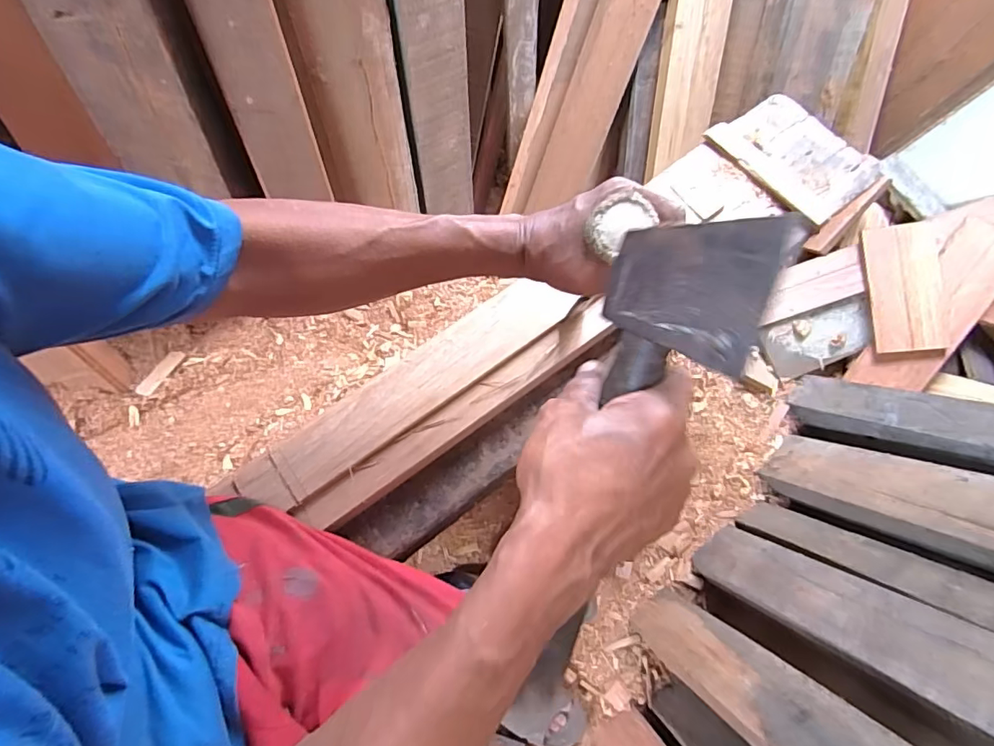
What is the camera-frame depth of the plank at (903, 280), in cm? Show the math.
Edge pixels: (896, 225), (913, 353)
Physical size across the line of sight ≈ 27.4 cm
Size in pixels = sqrt((913 - 896)^2 + (353 - 225)^2) = 129 px
Focal length ≈ 520 px
Distance from the camera = focal length * physical size / size in pixels = 520 * 27.4 / 129 = 110.4 cm
